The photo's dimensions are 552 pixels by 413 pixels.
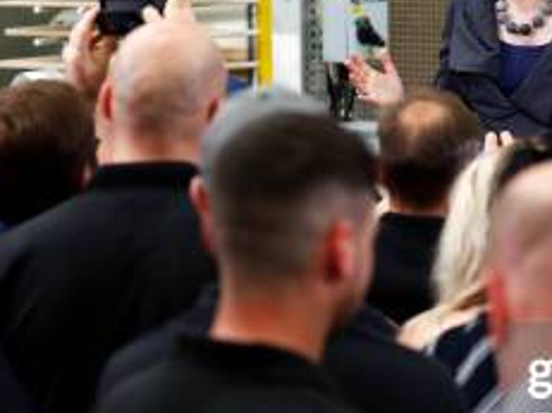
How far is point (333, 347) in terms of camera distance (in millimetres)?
2883

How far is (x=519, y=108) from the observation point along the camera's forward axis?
6.04 meters

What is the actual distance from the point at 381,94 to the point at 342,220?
146 inches

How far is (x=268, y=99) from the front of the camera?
3.21 m

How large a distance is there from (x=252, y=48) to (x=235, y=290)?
18.8 feet

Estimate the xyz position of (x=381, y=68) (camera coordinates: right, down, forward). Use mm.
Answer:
(280, -369, 6604)

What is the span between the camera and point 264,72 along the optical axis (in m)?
7.52

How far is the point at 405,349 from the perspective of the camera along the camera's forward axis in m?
2.94

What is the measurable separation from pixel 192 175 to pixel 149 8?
1.46 meters

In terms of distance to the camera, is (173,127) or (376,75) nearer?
(173,127)

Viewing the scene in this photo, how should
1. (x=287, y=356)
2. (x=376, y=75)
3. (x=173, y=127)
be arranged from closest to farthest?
(x=287, y=356), (x=173, y=127), (x=376, y=75)

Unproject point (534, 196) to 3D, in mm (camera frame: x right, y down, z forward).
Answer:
(235, -9, 2249)

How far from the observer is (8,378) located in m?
3.33

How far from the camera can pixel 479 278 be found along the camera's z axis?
3.65m

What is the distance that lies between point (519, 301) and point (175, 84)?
151cm

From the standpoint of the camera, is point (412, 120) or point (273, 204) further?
point (412, 120)

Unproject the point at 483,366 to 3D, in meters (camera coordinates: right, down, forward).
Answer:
(0.29, 0.22, 3.46)

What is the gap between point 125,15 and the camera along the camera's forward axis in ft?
17.5

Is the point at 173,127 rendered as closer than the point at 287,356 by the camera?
No

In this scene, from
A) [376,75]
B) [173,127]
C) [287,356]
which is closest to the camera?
[287,356]

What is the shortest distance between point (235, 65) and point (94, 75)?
2.65 meters

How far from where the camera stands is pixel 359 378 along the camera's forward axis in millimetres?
2864

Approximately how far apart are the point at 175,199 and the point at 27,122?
748 millimetres
